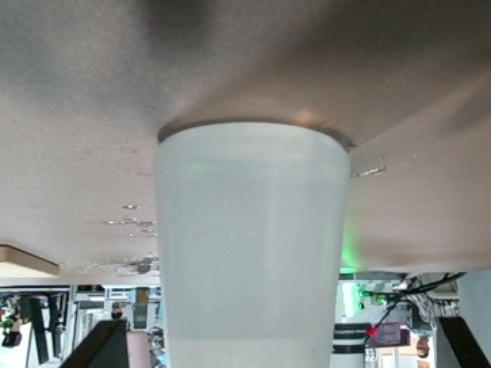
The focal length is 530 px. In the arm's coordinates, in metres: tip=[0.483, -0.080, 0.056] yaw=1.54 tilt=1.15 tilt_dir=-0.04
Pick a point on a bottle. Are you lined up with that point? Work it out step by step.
Bottle: pixel (250, 279)
Spot straight below the gripper: (283, 324)
Error right in the picture: about -0.010 m
Error up in the picture: about 0.011 m
Picture right, in the arm's axes = (cos(yaw), sin(yaw)) = (cos(1.54), sin(1.54)) = (0.031, 1.000)
Picture up, in the arm's axes = (-sin(yaw), cos(yaw)) = (-1.000, 0.031)
Move = error right * picture right + error up * picture up = -0.010 * (0.031, 1.000) + 0.011 * (-1.000, 0.031) = (-0.011, -0.010) m
Target = tip + move = (0.483, -0.080) + (-0.011, -0.010) = (0.472, -0.090) m
Distance to move = sqrt((-0.011)^2 + (-0.010)^2) = 0.015 m
Lined up (within 0.02 m)? 0.015 < 0.02, so yes
